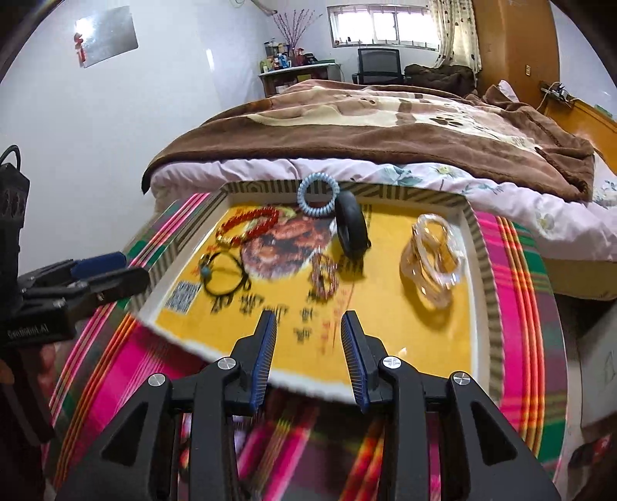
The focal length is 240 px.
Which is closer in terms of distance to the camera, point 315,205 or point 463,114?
point 315,205

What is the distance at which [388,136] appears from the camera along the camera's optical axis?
0.57m

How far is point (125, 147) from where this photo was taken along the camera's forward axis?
0.94 meters

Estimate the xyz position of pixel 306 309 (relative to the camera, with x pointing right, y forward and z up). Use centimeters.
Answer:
(0.0, 19.8, -4.3)

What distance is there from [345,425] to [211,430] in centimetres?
12.1

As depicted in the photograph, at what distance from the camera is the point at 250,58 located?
1.63 m

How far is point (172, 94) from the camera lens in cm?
110.4

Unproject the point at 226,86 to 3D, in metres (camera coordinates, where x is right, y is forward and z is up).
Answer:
(-0.671, 1.515, 1.433)

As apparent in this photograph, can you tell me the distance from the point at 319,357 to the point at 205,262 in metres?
0.16

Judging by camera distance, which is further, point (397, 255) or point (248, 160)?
point (248, 160)

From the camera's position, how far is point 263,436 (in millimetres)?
132

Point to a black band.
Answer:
(351, 227)

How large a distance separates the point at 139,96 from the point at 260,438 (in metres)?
1.64

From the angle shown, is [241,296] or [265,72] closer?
[241,296]

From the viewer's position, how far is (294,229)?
0.892 ft

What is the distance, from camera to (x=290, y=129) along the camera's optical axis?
67.2 cm

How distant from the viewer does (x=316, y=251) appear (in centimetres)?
24.2

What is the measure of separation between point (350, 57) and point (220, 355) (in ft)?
9.00
